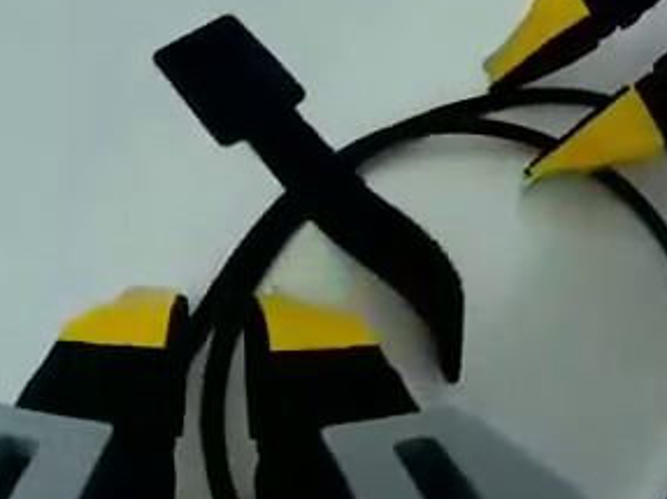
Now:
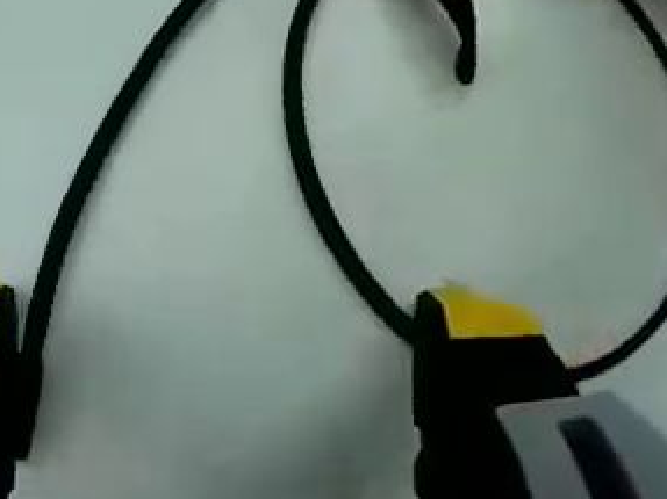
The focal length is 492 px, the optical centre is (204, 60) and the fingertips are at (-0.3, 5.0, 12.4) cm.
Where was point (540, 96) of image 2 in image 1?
[538, 360]
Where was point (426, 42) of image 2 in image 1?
[401, 333]
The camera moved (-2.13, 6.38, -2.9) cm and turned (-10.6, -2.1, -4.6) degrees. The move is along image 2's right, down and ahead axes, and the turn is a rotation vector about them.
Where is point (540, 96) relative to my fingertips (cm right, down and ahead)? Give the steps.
Same point in image 1: (538, 360)
Lens distortion: too large to triangulate
Depth ≈ 14.3 cm
Right of the camera ≈ 11.8 cm
Down from the camera ≈ 1.3 cm
From the fingertips = (right, down, depth) − fingertips = (11.8, 1.3, 14.3) − (-0.3, 5.0, 12.4) = (12.1, -3.7, 1.9) cm
Is that point where the fingertips would close? no
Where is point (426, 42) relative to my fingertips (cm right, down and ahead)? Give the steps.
Same point in image 1: (401, 333)
Lens distortion: too large to triangulate
Depth ≈ 15.3 cm
Right of the camera ≈ 7.4 cm
Down from the camera ≈ -0.6 cm
From the fingertips = (right, down, depth) − fingertips = (7.4, -0.6, 15.3) − (-0.3, 5.0, 12.4) = (7.7, -5.6, 2.9) cm
Is that point where the fingertips would close? no
